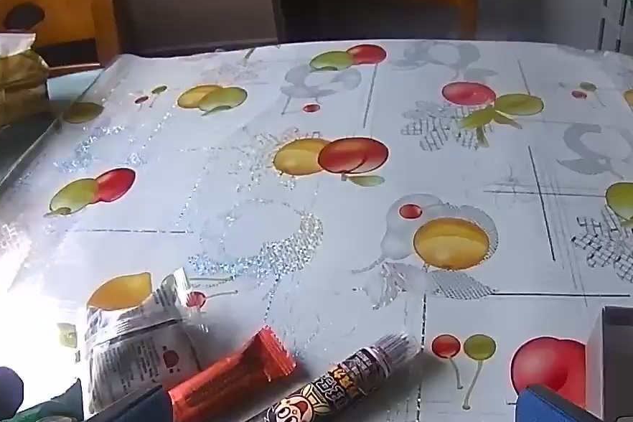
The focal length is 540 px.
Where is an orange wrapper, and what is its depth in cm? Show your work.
Location: (260, 362)
Opposite edges: (212, 364), (237, 401)
Size in the image = √((237 - 212)² + (401 - 364)²) = 45 px
Real size ≈ 2.5 cm
Depth = focal length · real size / size in the image = 540 · 2.5 / 45 = 30.0 cm
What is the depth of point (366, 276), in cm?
35.9
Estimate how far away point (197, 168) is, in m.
0.47
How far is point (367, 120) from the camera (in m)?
0.50
